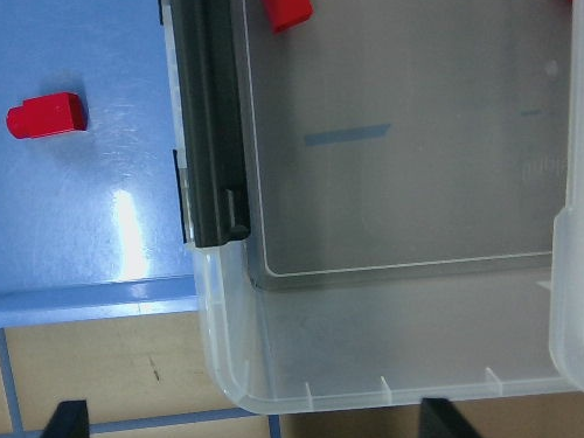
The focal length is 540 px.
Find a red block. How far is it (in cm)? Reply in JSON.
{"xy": [47, 115], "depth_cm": 43.7}
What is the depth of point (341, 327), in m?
0.401
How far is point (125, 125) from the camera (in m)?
0.465
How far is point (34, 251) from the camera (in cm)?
48.2
